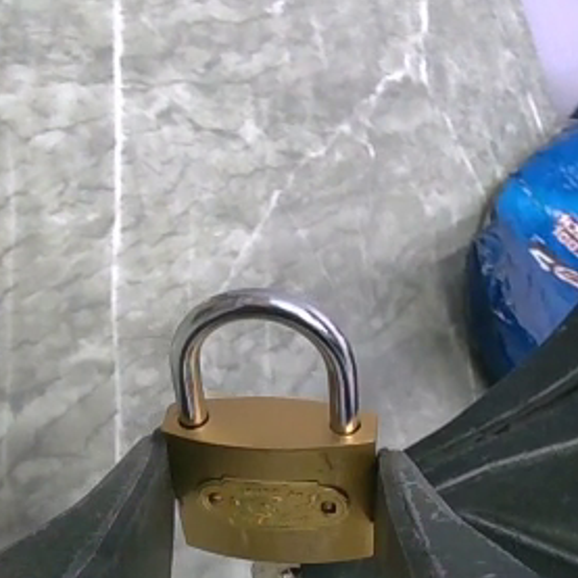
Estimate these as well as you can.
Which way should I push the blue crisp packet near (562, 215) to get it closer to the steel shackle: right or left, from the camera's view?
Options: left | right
left
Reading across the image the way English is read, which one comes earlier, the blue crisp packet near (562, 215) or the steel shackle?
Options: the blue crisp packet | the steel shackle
the steel shackle
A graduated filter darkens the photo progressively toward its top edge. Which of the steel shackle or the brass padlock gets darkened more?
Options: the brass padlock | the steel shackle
the steel shackle
